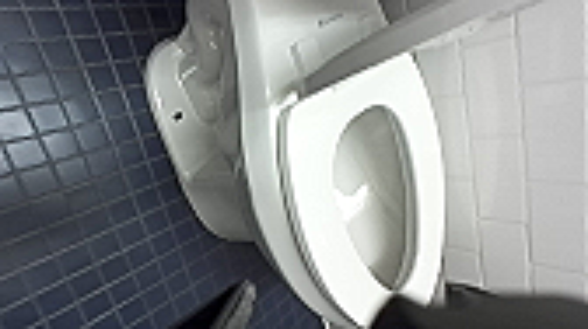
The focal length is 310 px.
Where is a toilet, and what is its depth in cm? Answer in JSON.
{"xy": [309, 166], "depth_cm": 37.0}
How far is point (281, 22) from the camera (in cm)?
35.1
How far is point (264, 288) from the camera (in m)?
0.864
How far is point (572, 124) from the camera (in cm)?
47.5
